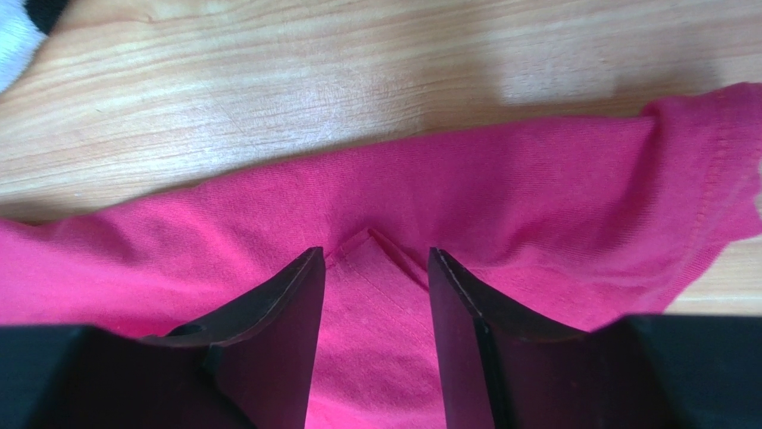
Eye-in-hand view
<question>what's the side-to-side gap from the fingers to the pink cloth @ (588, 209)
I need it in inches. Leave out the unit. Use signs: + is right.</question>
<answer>2.8</answer>
